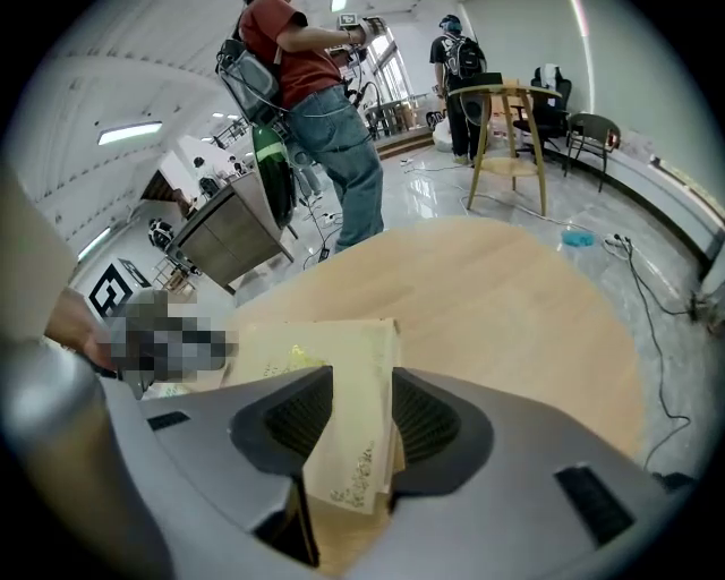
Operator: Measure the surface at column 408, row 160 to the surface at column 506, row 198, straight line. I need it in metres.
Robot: 1.75
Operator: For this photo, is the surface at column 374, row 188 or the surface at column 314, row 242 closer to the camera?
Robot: surface at column 374, row 188
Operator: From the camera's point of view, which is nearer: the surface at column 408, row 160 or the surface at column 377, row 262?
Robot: surface at column 377, row 262
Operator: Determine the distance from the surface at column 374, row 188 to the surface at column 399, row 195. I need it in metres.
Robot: 0.96
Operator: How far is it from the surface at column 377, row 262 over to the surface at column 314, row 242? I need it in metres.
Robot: 1.28
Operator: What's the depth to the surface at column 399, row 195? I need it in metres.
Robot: 1.46
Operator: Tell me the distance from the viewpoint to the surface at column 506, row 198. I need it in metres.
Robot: 0.94
